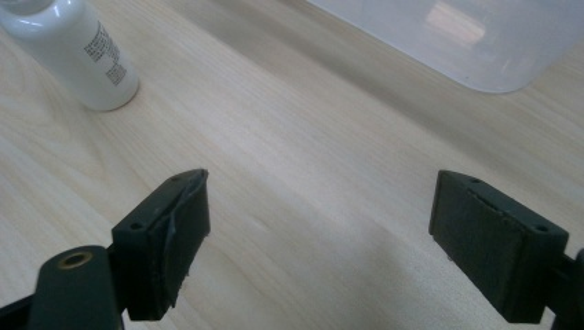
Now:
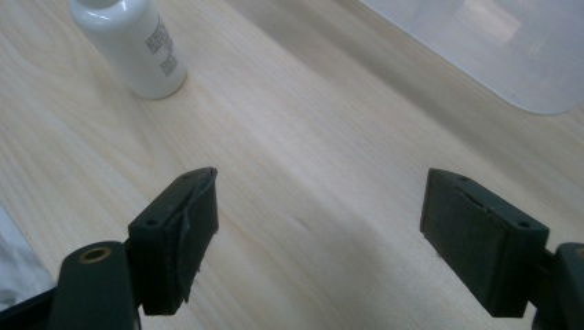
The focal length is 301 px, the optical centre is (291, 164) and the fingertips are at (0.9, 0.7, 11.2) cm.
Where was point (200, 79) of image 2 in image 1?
[153, 87]
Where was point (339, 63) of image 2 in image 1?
[292, 62]
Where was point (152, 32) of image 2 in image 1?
[91, 38]
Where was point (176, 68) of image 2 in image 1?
[126, 77]
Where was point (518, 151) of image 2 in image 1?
[477, 131]
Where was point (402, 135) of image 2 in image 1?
[360, 125]
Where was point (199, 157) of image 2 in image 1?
[153, 164]
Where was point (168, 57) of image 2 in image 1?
[114, 65]
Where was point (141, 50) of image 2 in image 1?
[81, 57]
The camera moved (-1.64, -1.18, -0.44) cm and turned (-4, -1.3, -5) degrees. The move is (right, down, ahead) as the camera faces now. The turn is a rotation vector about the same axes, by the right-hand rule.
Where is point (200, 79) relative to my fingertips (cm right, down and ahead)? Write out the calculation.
Same point in image 1: (153, 87)
Lens distortion: small
Corrected for the turn = (153, 87) rotated by (4, 1.3, 5) degrees = (166, 53)
Parallax in x = 166 - 200 = -34 px
Pixels from centre = 166 - 291 = -125 px
Depth = (focal length * move right - pixels from centre * move ahead) / parallax = (301 * (-1.64) - (-125) * (-0.44)) / (-34) = (-493.64 - 55) / (-34) = -548.64 / (-34) = 16.1 cm
Right of the camera = (x - centre x) * depth / focal length = (200 - 291) * 16.1 / 301 = -4.9 cm
Down from the camera = (y - centre y) * depth / focal length = (79 - 164) * 16.1 / 301 = -4.5 cm
Offset = (right, down, depth) - fingertips = (-4.9, -4.5, 16.1) - (0.9, 0.7, 11.2) = (-5.8, -5.2, 4.9) cm
Is that point where the fingertips would close? no
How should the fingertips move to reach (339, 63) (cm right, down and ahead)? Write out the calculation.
Same point in image 1: (292, 62)
Lens distortion: small
Corrected for the turn = (292, 62) rotated by (4, 1.3, 5) degrees = (309, 39)
Parallax in x = 309 - 339 = -30 px
Pixels from centre = 309 - 291 = 18 px
Depth = (focal length * move right - pixels from centre * move ahead) / parallax = (301 * (-1.64) - 18 * (-0.44)) / (-30) = (-493.64 - (-7.92)) / (-30) = -485.72 / (-30) = 16.2 cm
Right of the camera = (x - centre x) * depth / focal length = (339 - 291) * 16.2 / 301 = 2.6 cm
Down from the camera = (y - centre y) * depth / focal length = (63 - 164) * 16.2 / 301 = -5.4 cm
Offset = (right, down, depth) - fingertips = (2.6, -5.4, 16.2) - (0.9, 0.7, 11.2) = (1.7, -6.1, 5.0) cm
Is that point where the fingertips would close? no
